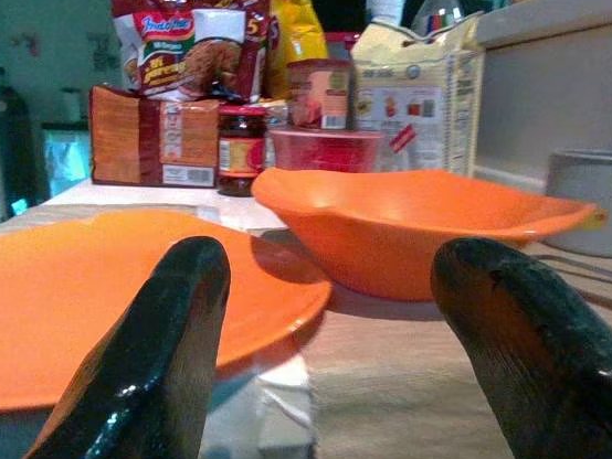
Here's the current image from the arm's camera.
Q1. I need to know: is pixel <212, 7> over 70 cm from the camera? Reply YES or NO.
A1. NO

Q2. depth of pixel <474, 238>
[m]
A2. about 0.097 m

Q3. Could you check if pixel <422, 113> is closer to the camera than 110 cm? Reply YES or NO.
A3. YES

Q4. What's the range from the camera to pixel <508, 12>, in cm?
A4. about 54.3 cm

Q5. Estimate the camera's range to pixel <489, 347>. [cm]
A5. about 8.3 cm

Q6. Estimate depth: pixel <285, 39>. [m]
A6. about 0.575 m

